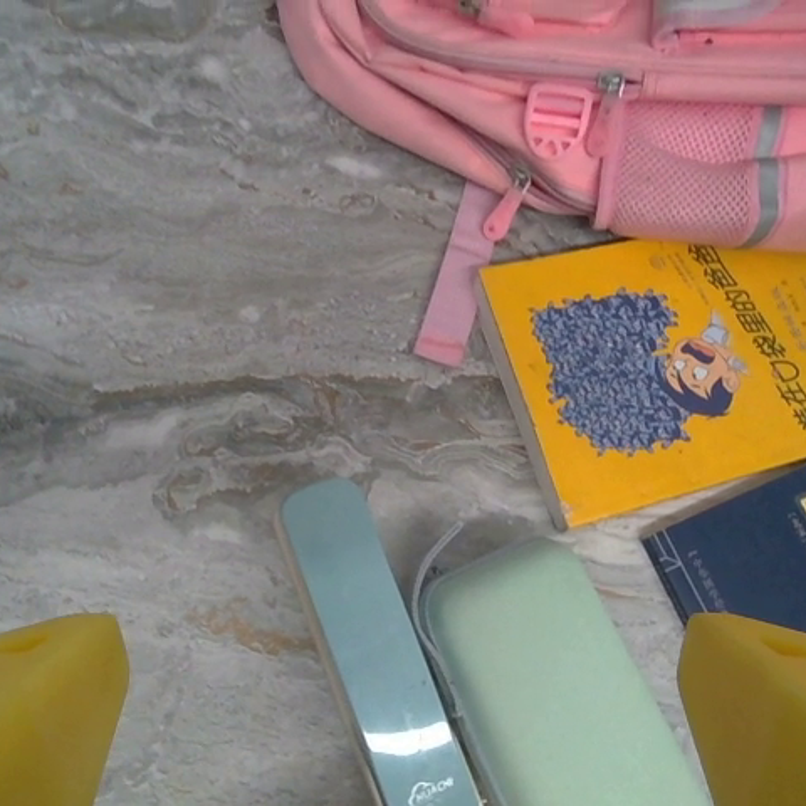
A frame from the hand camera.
In the photo, the yellow book seen at [679, 371] is found to the right of the gripper.
The up/down offset of the slim blue-grey case seen at [370, 657] from the tool axis, in the tool frame, is 0.122 m down.
Between the pale green case seen at [553, 674] and the dark blue book seen at [805, 556], the closer to the fingers is the pale green case.
Measured sideways from the fingers, the position of the slim blue-grey case seen at [370, 657] is 0.011 m to the left.
In camera coordinates, the yellow book seen at [679, 371] has a depth of 0.351 m.
